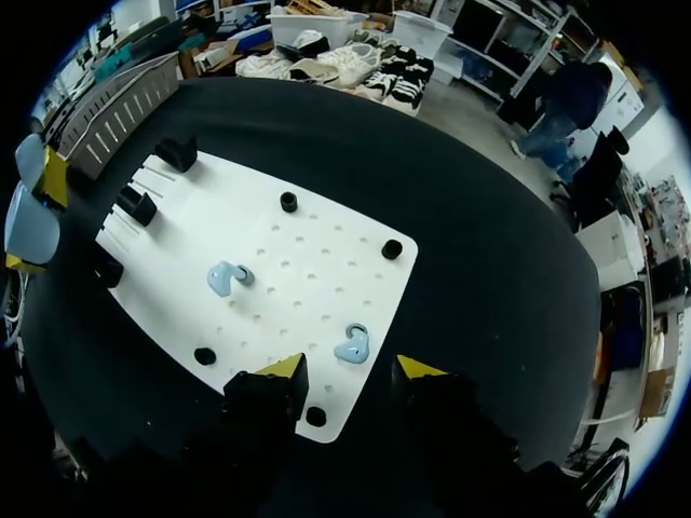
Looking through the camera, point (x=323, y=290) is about 14.6 centimetres away.
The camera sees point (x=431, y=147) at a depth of 21.3 centimetres.
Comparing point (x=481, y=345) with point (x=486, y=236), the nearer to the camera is point (x=481, y=345).
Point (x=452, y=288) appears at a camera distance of 16.8 centimetres.
